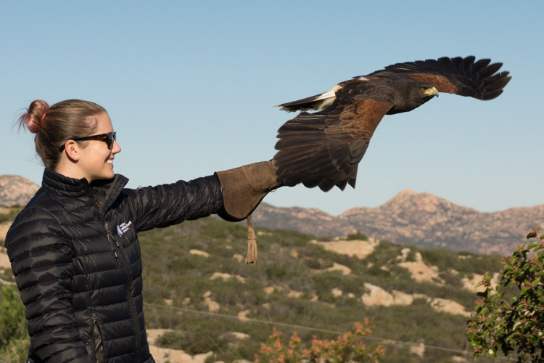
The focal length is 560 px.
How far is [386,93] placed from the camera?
5434 millimetres

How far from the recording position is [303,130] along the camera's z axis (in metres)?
4.39

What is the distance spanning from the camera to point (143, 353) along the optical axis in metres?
2.43

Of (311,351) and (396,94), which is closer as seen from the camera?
(396,94)

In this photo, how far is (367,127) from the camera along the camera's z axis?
4730mm

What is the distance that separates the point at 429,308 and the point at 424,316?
160 centimetres

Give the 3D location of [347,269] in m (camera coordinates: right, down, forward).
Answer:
(3.25, 3.78, 23.89)

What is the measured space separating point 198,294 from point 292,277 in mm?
4525

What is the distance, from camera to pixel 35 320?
2037mm

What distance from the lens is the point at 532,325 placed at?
4.05 m

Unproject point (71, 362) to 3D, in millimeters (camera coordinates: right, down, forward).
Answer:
(-723, 653, 2008)

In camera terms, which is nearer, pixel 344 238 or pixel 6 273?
pixel 6 273

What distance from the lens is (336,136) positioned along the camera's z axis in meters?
4.43

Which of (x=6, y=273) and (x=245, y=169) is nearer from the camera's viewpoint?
(x=245, y=169)

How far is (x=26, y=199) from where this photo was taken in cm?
7512

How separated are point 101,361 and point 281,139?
224 centimetres

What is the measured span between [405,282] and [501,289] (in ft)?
11.9

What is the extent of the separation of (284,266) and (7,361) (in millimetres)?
14612

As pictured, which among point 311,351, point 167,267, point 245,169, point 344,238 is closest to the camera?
point 245,169

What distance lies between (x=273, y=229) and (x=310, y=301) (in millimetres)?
13099

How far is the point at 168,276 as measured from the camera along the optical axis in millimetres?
18828

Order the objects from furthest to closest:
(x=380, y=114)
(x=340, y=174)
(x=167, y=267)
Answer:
(x=167, y=267) > (x=380, y=114) > (x=340, y=174)

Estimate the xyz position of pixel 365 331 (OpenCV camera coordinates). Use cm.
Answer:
(159, 253, 941)
